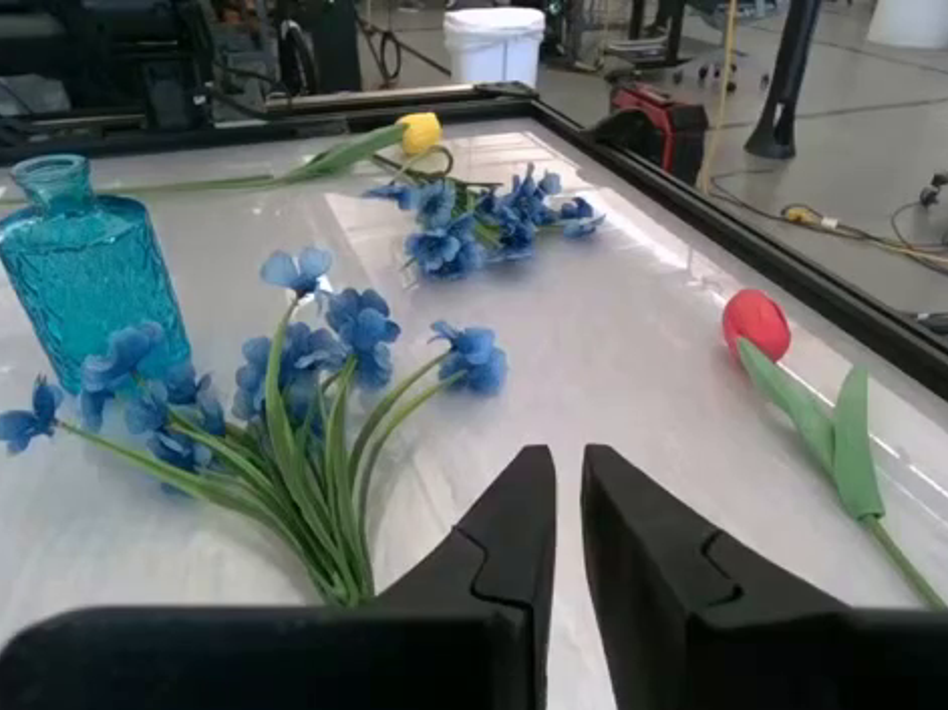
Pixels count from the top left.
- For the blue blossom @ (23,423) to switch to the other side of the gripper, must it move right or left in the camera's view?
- right
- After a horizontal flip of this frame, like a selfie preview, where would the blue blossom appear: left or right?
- right
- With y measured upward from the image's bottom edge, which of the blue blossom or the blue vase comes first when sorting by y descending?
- the blue vase
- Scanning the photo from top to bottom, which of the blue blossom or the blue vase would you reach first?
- the blue vase
